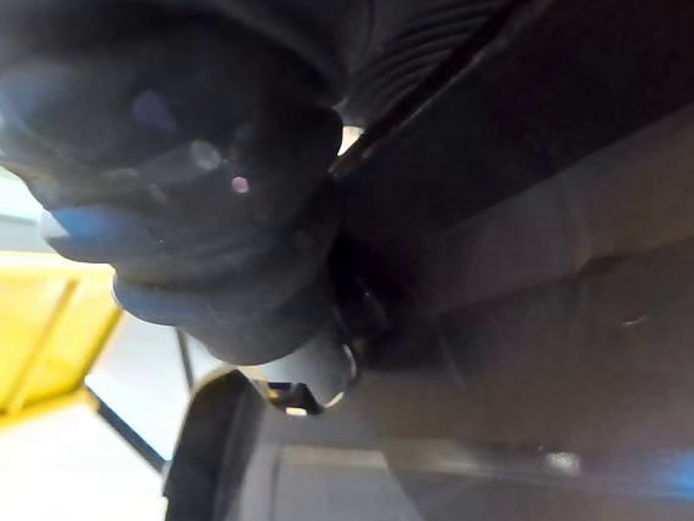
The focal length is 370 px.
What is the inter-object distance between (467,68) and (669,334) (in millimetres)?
100

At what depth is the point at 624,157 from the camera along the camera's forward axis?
7.6 centimetres

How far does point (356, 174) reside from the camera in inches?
3.79

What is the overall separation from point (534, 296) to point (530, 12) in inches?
3.01

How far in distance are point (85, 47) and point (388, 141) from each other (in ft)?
0.218

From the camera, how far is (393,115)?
0.086 meters

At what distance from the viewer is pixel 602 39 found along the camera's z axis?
2.90 inches

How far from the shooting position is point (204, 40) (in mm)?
43

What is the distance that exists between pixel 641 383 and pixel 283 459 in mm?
145

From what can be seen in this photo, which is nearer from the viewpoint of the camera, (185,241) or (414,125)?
(185,241)

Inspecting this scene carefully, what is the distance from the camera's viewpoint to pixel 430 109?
3.24 inches

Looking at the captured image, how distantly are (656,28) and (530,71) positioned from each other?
0.069 ft

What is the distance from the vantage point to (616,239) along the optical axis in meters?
0.084

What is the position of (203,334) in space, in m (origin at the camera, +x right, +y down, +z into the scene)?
(-0.030, 0.015, 0.074)

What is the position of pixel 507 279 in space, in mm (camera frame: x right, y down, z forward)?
(49, 6, 116)

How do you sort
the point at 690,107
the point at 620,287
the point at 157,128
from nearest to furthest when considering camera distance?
the point at 157,128 < the point at 690,107 < the point at 620,287

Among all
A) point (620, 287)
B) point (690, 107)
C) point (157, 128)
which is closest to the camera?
point (157, 128)

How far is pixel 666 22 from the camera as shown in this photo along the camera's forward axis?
6.8cm

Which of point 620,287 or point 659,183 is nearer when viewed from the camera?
point 659,183

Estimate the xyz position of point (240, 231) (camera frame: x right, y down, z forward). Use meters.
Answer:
(-0.020, -0.005, 0.068)

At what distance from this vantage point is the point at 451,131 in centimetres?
8.4

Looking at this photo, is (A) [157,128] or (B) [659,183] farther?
(B) [659,183]
